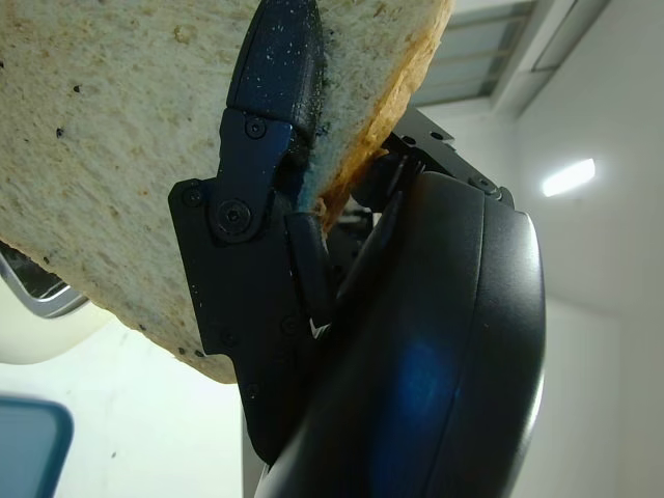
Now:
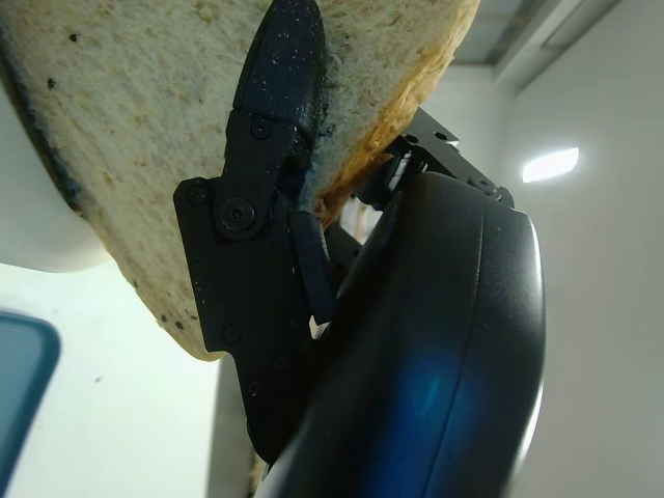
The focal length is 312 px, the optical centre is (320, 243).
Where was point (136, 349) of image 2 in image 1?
[149, 422]
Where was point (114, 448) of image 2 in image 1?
out of view
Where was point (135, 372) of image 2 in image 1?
[150, 447]
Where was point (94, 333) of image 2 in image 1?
[107, 410]
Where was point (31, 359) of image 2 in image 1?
[46, 440]
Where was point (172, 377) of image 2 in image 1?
[190, 448]
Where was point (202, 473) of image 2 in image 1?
out of view
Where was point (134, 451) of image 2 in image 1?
out of view
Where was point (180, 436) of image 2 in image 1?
out of view
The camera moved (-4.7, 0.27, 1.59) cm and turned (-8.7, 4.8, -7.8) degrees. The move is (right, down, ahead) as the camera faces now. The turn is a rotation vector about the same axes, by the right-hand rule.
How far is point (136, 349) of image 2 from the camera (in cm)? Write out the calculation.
Same point in image 1: (149, 422)
Lens distortion: small
Without the rotation = (149, 422) rotated by (8.7, -4.8, 7.8) degrees = (107, 346)
Disparity in x = 107 - 136 = -29 px
Pixels from centre = 107 - 320 = -213 px
Depth = (focal length * move right - pixels from centre * move ahead) / disparity = (312 * (-4.7) - (-213) * 1.59) / (-29) = (-1466.4 - (-338.67)) / (-29) = -1127.73 / (-29) = 38.9 cm
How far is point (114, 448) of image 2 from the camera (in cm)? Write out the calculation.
Same point in image 1: out of view, so can't triangulate
Estimated depth: about 36.3 cm
